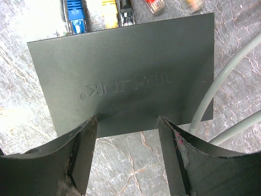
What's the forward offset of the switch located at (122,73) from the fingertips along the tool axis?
around 2.9 cm
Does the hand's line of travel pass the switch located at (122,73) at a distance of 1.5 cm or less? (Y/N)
N
